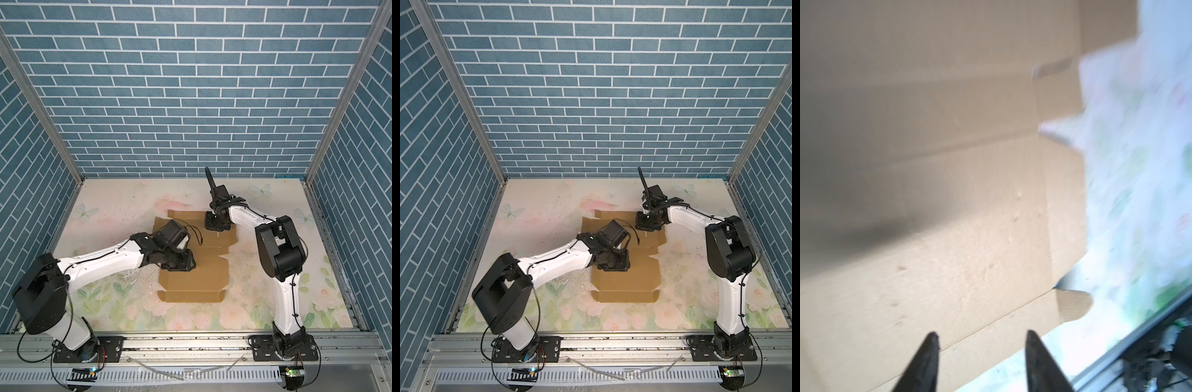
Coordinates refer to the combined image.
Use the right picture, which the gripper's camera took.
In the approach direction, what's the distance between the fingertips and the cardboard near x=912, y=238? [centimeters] About 7 centimeters.
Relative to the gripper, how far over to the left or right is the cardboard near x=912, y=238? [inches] 2 inches left.
